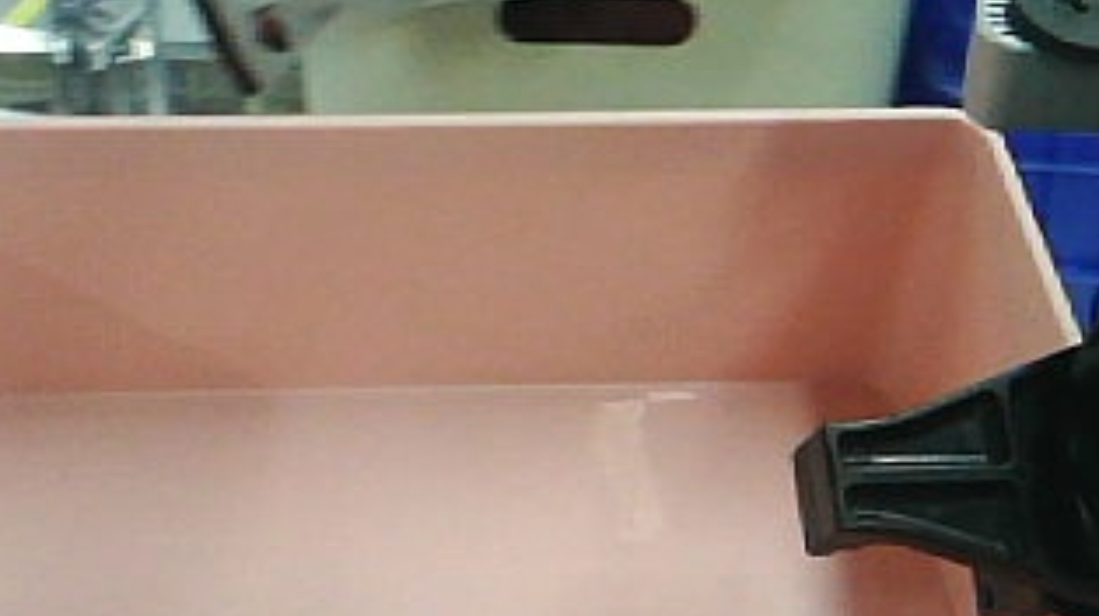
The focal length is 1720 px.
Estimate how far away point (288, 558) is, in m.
0.461
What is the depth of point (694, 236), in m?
0.472
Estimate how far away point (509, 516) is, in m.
0.475
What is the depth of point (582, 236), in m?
0.471
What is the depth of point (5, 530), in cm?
46.8
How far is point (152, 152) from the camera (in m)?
0.444
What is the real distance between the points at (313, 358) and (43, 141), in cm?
10.4
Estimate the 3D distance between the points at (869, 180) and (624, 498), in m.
0.111
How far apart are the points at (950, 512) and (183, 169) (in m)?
0.221
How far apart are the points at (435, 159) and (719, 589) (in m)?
0.137
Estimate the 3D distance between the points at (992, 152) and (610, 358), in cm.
12.4
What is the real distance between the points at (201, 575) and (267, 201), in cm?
10.1
